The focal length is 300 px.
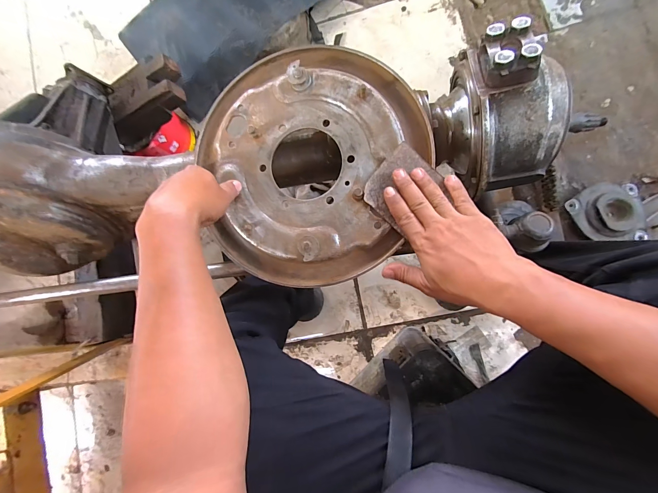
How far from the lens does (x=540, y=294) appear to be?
24.3 centimetres

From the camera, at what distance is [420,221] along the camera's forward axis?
0.331m

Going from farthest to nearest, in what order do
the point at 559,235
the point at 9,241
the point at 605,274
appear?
the point at 559,235 → the point at 9,241 → the point at 605,274

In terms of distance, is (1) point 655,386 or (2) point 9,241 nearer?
(1) point 655,386

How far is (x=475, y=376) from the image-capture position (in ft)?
2.152

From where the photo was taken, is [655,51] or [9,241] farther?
[655,51]

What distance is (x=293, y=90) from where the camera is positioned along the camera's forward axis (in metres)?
0.379

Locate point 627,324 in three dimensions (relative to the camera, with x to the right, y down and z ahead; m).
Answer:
(0.221, 0.058, 0.219)

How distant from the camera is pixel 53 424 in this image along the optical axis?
0.751 metres

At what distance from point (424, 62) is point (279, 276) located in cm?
67.2

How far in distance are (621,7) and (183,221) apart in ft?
3.374

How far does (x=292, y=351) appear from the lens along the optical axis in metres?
0.720

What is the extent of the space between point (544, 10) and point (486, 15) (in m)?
0.123

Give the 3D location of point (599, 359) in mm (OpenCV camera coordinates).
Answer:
(209, 88, 229)

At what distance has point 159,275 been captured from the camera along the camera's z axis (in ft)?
0.802

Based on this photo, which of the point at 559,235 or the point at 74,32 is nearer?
the point at 559,235

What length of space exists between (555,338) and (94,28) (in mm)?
1283

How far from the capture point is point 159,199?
0.887ft

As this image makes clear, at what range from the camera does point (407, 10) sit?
0.745 metres

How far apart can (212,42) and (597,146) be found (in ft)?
2.926

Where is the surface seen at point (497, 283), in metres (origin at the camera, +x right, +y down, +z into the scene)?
(0.148, 0.033, 0.260)

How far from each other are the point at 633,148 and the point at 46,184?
1.076m

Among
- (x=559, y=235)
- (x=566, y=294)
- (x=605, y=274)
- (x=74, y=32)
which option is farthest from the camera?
(x=74, y=32)
